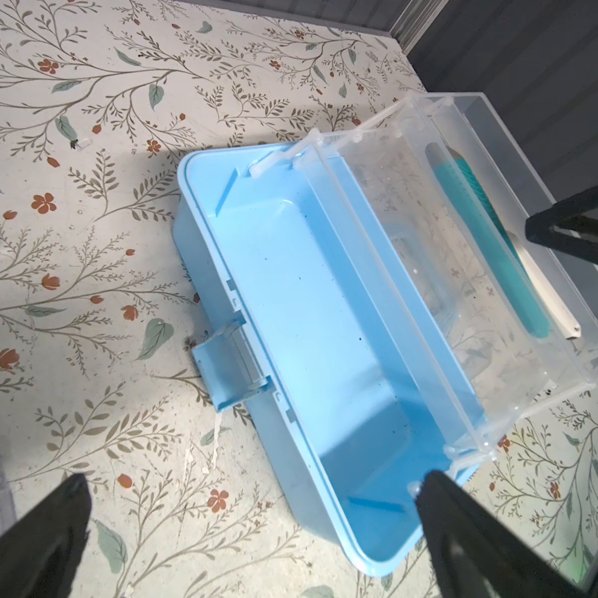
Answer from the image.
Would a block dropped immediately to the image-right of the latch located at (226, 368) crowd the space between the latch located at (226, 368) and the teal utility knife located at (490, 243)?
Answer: yes
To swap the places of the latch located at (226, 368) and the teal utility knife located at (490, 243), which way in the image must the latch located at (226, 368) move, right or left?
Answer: right
